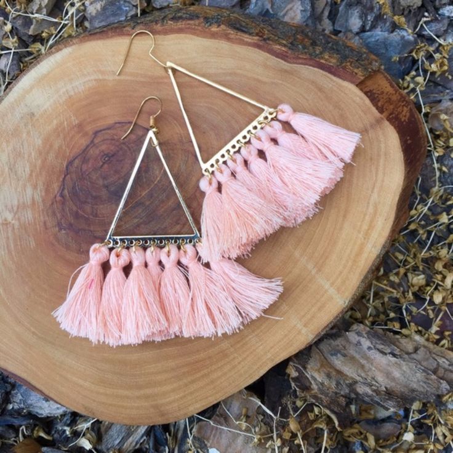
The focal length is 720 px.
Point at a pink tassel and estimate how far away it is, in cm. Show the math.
Position in the image: (112, 299)
Opposite edges: (108, 343), (120, 248)
Span in pixels = sqrt((120 - 108)^2 + (343 - 248)^2) = 96 px
Actual span: about 3.5 cm
Distance = focal length * actual span / span in pixels = 720 * 3.5 / 96 = 26.2 cm
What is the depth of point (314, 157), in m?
0.266
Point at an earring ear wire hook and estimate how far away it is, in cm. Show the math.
Position in the image: (149, 52)
Opposite edges: (116, 71), (155, 43)
Span in pixels = sqrt((155 - 116)^2 + (71 - 43)^2) = 48 px
Actual span: about 1.8 cm
Distance = focal length * actual span / span in pixels = 720 * 1.8 / 48 = 27.0 cm
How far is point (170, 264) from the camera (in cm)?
26.9
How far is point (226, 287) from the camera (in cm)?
26.4
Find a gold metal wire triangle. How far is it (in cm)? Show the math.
Position in the image: (151, 238)
Opposite edges: (151, 130), (152, 243)
Span in pixels = sqrt((152 - 151)^2 + (243 - 130)^2) = 113 px
Actual span: about 4.2 cm
Distance = focal length * actual span / span in pixels = 720 * 4.2 / 113 = 26.8 cm
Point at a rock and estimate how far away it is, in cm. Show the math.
Position in the image: (391, 49)
Opposite edges: (367, 31), (411, 65)
Span in pixels = sqrt((411 - 367)^2 + (65 - 31)^2) = 56 px
Actual span: about 2.4 cm
Distance = focal length * actual span / span in pixels = 720 * 2.4 / 56 = 30.9 cm
